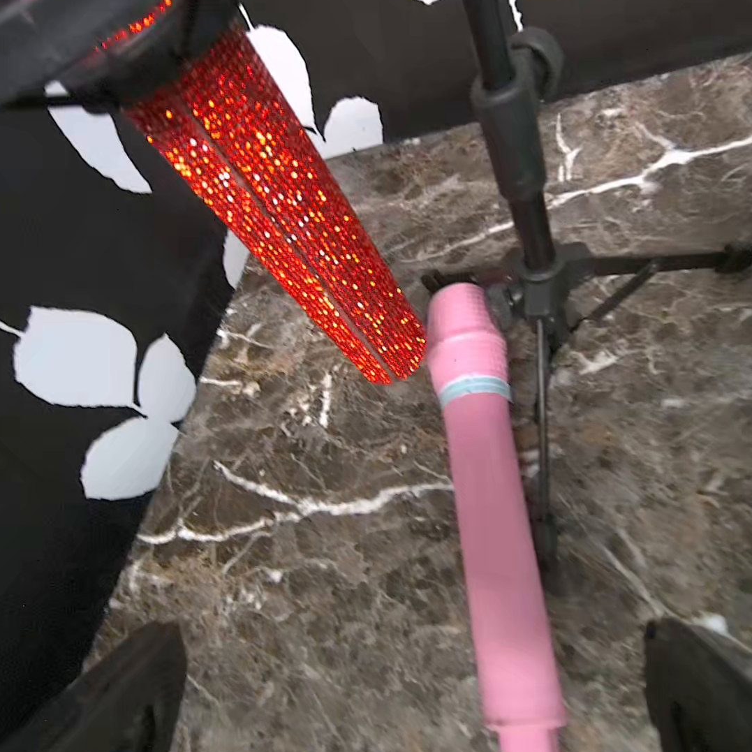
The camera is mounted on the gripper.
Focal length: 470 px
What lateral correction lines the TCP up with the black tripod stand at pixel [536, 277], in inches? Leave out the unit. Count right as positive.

2.1

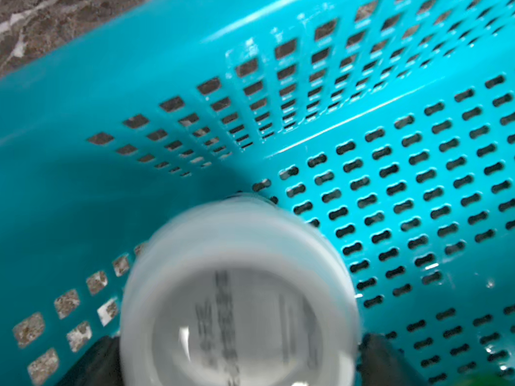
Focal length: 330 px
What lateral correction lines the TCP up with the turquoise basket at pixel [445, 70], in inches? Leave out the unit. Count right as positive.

3.7

